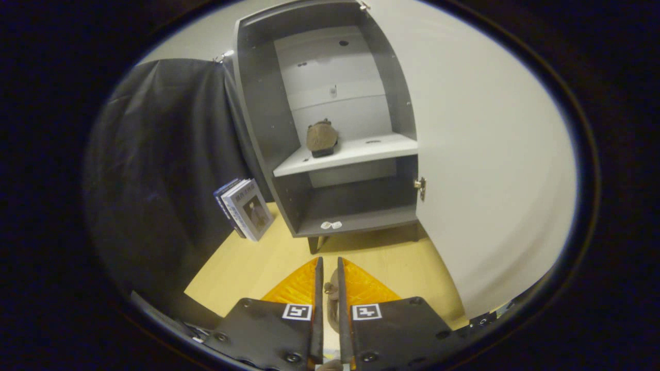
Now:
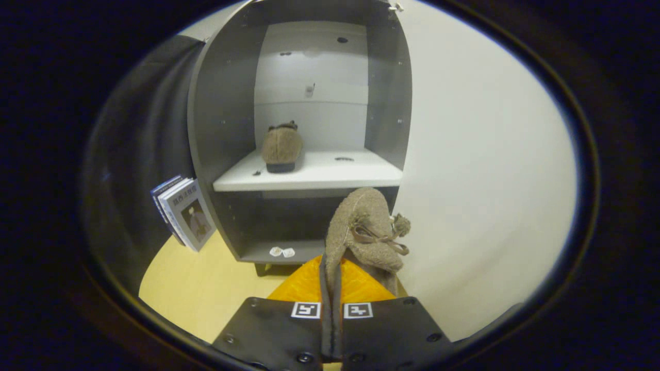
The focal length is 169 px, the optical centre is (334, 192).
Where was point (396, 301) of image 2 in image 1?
on the gripper
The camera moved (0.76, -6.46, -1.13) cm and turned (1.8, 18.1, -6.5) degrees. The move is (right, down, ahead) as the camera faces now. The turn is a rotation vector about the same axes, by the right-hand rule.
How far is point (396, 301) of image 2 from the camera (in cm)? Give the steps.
In image 1: it moves with the camera, so can't triangulate
Estimated depth ≈ 6.3 cm
